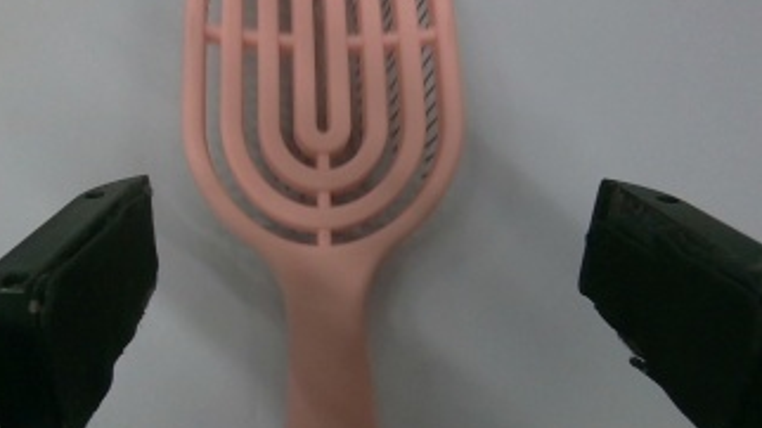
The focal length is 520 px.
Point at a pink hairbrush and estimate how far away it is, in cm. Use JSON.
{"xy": [325, 117], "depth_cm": 14.0}
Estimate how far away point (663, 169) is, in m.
0.176
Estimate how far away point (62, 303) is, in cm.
6.5
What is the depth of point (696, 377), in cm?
6.8
